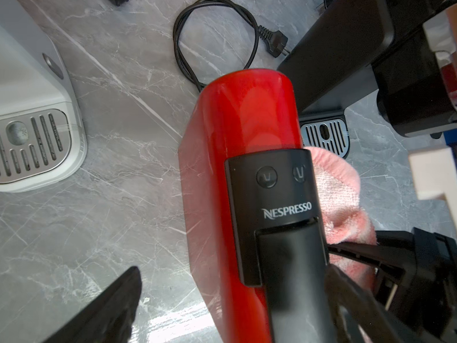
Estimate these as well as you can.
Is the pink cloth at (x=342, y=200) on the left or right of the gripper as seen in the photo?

Right.

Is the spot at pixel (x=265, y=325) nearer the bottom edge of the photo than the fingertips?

Yes.

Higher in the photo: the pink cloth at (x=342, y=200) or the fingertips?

The pink cloth at (x=342, y=200).

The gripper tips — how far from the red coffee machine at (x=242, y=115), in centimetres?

~8.5 centimetres.

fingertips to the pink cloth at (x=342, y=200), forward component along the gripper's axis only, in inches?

~2.9 inches.

